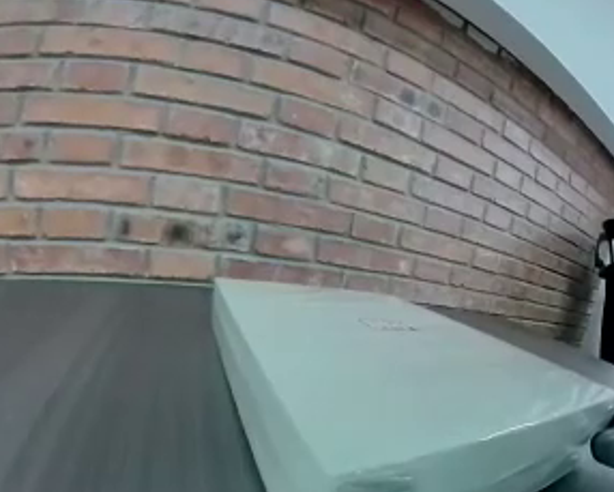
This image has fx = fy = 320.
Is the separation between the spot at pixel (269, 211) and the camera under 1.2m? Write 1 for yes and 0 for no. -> 1
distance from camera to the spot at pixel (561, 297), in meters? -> The spot at pixel (561, 297) sits about 0.952m away.
